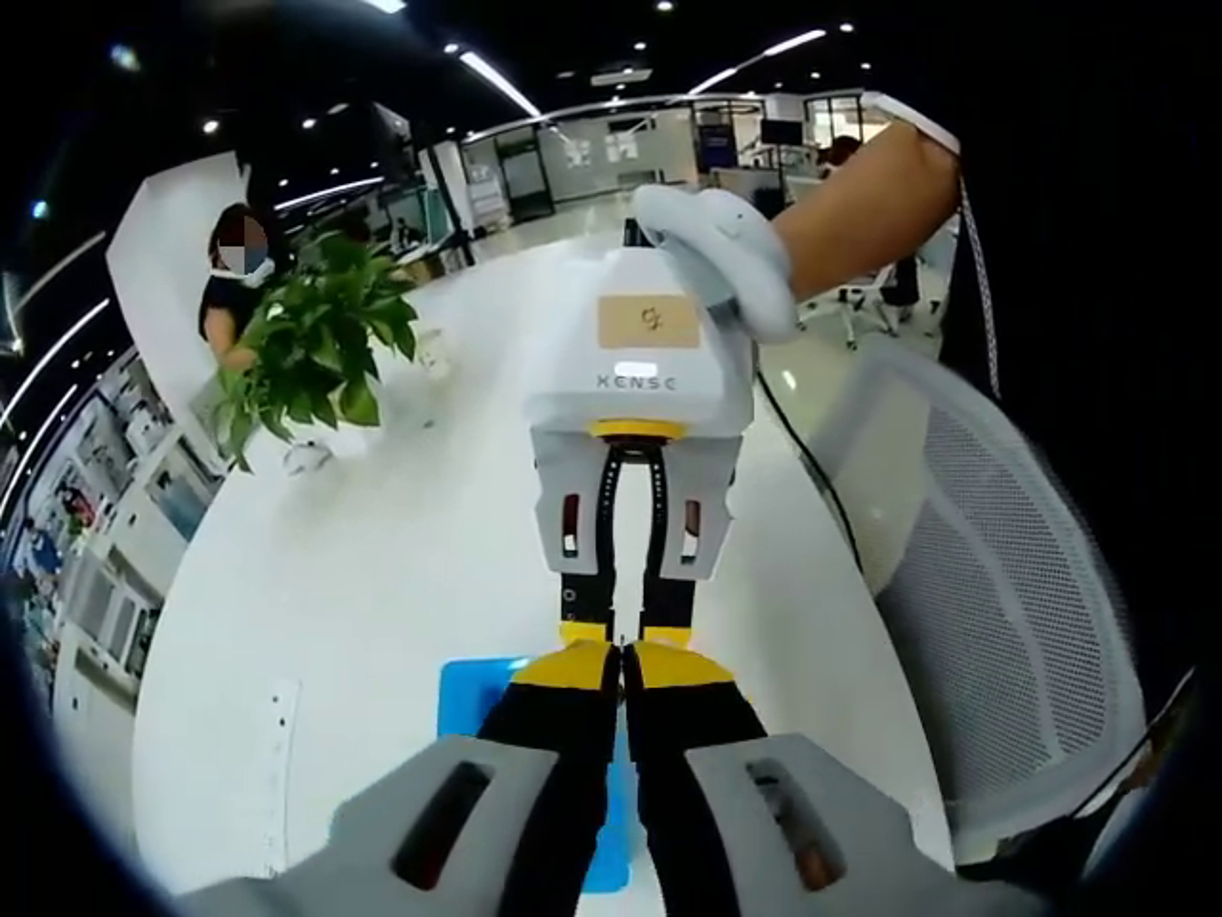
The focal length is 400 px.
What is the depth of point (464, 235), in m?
1.47
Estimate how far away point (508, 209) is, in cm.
485.8
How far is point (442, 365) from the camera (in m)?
0.69
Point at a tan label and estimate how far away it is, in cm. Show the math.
Location: (634, 319)
Edges: (600, 321), (697, 321)
Apparent size = 697 - 600 = 97 px
Actual size: about 2.4 cm
Distance from the camera = focal length * actual size / apparent size = 400 * 2.4 / 97 = 9.9 cm
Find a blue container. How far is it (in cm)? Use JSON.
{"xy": [472, 682], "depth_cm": 26.0}
